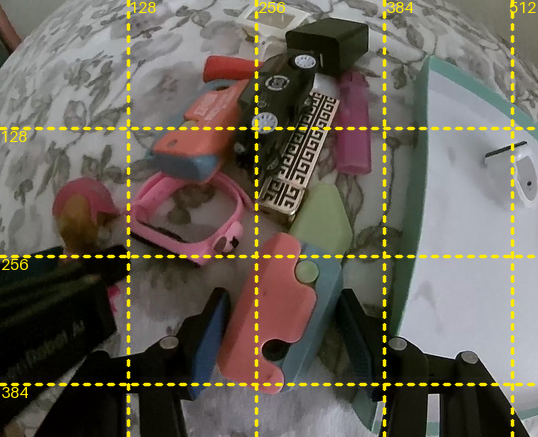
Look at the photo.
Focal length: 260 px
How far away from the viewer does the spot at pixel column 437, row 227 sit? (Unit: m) 0.125 m, roughly.
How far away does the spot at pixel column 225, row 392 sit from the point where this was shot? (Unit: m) 0.109 m from the camera.
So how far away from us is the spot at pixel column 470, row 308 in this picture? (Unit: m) Roughly 0.110 m.
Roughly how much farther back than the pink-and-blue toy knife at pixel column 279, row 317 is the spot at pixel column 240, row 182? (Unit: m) 0.033 m.
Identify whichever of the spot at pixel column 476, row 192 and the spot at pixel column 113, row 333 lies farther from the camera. The spot at pixel column 476, row 192, I'd say.
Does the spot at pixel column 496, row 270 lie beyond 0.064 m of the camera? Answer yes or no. Yes
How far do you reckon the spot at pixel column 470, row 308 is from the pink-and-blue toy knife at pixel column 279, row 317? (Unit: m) Somewhere around 0.117 m.
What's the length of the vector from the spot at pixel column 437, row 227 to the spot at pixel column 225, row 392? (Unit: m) Close to 0.148 m.
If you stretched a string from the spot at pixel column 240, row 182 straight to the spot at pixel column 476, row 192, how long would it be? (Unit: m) Roughly 0.153 m.
